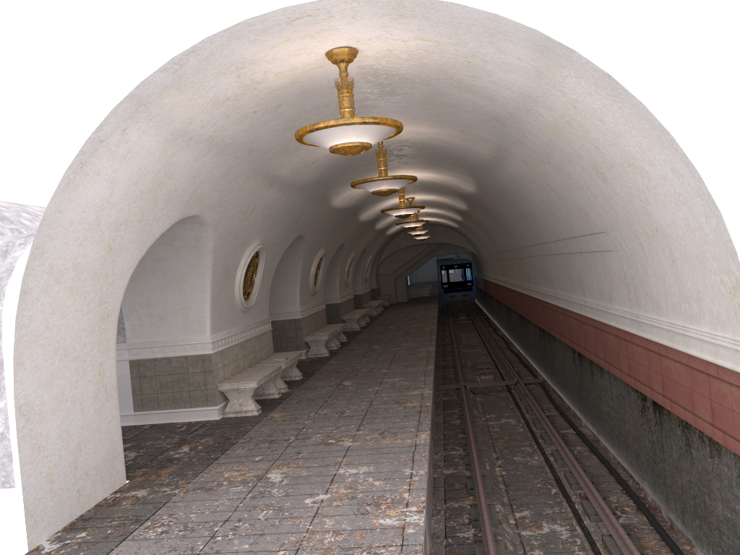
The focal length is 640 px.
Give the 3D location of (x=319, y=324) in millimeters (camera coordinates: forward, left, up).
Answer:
(17506, 1392, -1293)

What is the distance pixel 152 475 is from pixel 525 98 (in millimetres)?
5484

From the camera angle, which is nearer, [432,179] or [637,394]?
[637,394]

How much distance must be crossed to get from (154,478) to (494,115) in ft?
18.0

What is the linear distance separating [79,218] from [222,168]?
2339mm

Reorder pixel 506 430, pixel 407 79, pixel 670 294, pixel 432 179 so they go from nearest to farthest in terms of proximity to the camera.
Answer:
pixel 670 294 → pixel 407 79 → pixel 506 430 → pixel 432 179

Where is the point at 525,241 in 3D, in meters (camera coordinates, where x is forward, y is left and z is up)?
(14.26, -3.46, 0.80)

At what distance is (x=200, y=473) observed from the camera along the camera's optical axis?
678 centimetres

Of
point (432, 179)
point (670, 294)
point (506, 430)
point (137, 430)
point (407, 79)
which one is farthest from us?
point (432, 179)

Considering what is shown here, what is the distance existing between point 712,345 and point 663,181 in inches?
54.8

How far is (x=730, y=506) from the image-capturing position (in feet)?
17.8

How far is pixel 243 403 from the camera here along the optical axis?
31.2 ft

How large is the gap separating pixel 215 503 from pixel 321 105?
4482mm

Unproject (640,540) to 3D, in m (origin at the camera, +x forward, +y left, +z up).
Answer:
(6.53, -2.76, -2.68)

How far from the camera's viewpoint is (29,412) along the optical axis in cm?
526

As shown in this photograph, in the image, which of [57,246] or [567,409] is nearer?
[57,246]

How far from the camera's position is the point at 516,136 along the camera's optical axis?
7.76 m

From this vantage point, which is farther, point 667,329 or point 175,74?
point 667,329

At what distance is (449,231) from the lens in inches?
1313

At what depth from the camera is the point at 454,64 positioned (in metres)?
6.07

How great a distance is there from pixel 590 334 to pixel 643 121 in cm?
555

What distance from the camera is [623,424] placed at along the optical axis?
8655 millimetres

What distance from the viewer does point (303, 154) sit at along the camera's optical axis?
9.36 m
